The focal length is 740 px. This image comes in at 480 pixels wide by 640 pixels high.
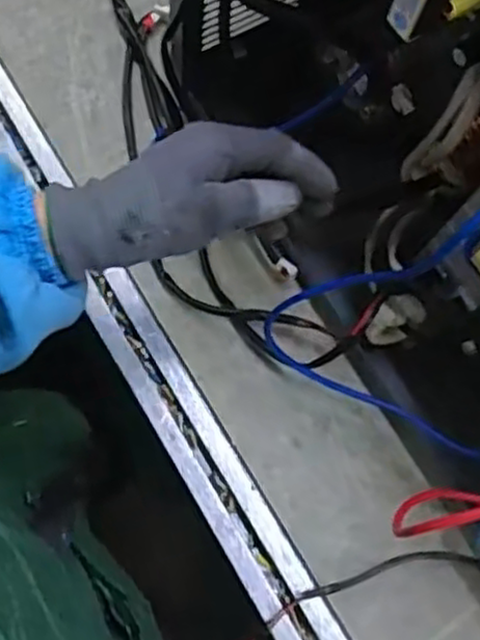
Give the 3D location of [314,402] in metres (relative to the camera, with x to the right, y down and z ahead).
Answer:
(0.050, 0.055, 0.536)

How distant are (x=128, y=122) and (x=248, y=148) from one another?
0.741 ft

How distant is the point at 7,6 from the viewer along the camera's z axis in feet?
1.940

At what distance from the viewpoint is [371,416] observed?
0.533 metres

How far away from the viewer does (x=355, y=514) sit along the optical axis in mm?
521

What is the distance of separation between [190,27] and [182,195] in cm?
23.4

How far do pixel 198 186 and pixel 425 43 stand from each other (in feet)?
0.804

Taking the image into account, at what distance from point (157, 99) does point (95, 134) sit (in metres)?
0.058

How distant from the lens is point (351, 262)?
1.784 feet

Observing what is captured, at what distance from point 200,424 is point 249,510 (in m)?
0.065

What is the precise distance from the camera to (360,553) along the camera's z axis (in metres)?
0.514

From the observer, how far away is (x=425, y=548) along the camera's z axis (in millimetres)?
513

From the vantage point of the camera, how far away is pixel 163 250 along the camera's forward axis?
15.26 inches

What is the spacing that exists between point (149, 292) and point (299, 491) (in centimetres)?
17.6

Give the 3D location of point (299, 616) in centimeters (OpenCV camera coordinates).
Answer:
(3.6, 18.9, 51.5)

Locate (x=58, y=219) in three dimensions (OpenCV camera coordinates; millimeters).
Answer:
(-96, -54, 377)

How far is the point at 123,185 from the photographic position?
378 mm

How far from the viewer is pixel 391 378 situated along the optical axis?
54.3cm
